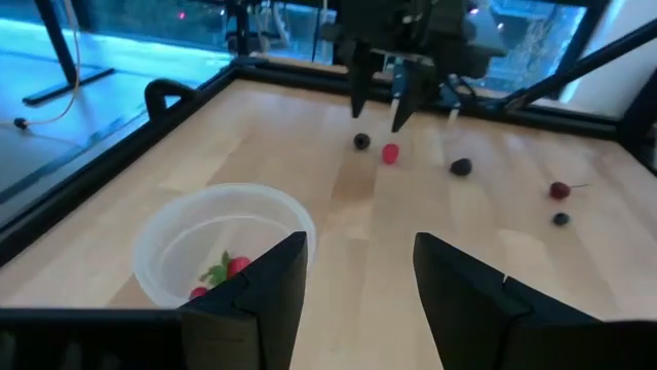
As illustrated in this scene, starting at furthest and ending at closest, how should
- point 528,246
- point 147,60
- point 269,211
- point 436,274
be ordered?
point 147,60
point 528,246
point 269,211
point 436,274

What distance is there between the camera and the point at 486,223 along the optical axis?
0.379 m

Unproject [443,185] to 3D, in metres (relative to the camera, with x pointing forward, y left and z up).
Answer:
(0.432, -0.146, 0.004)

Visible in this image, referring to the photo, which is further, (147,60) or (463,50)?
(147,60)

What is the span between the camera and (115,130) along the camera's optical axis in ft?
6.282

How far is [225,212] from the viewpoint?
9.82 inches

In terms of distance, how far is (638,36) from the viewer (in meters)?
0.483

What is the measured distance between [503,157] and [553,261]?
0.211m

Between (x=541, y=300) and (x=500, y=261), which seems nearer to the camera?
(x=541, y=300)

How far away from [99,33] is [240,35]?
203.2cm

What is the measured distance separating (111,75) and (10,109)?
71.8cm

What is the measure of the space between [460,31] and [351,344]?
11.90 inches

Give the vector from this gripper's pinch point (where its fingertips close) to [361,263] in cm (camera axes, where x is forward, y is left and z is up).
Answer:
(20.2, -1.8, -5.1)

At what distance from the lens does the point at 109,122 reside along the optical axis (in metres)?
1.970

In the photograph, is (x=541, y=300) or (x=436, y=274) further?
(x=436, y=274)

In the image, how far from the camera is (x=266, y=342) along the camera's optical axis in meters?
0.063

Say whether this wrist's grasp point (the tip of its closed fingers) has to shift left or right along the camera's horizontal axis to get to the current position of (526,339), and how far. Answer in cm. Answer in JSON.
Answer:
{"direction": "right", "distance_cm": 2.1}

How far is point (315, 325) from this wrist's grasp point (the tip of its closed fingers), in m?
0.172

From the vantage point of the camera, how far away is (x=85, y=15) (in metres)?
2.976

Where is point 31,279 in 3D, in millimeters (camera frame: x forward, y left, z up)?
(260, 238, -72)

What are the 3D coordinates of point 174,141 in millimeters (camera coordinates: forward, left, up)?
(444, 212, 63)

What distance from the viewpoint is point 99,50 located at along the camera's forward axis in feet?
9.244

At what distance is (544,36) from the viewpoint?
296.0 cm

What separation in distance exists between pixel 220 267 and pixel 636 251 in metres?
0.442

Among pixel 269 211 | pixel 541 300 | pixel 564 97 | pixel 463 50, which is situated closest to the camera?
pixel 541 300

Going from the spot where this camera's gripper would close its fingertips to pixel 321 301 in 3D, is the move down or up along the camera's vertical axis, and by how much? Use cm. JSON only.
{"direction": "down", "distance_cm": 7.4}

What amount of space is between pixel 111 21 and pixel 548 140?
12.054ft
